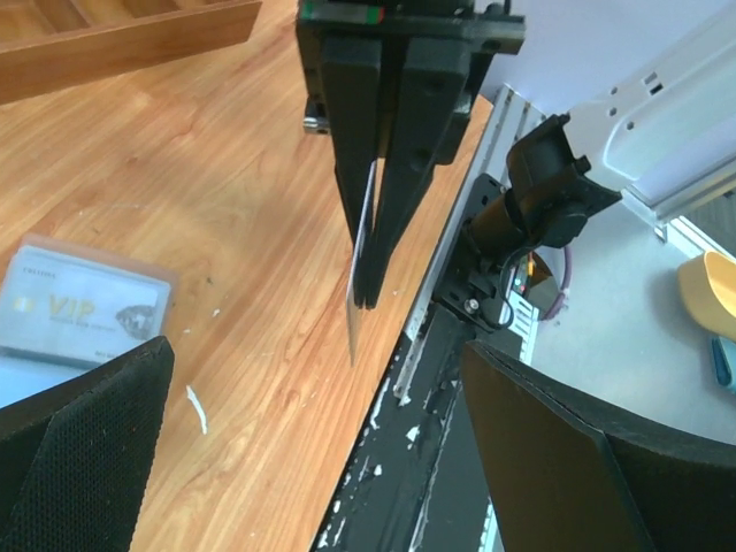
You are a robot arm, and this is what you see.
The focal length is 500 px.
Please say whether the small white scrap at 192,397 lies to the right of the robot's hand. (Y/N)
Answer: N
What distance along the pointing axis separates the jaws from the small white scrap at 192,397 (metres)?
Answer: 0.070
